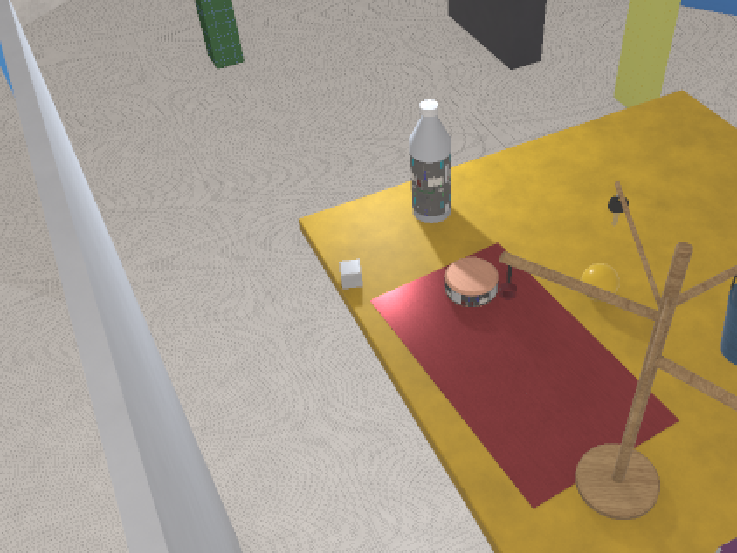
As far as I can tell, the bottle seen at (430,166) is 129 centimeters from the camera.
Seen from the camera, the can seen at (470,281) lies at a depth of 122 centimeters.
In terms of distance to the camera, between the surface at (509,170) and the surface at (582,478) the larger belongs to the surface at (509,170).
The estimated depth of the surface at (423,201) from the camera is 135 centimeters.
The surface at (297,248) appears at a camera distance of 274 centimeters.
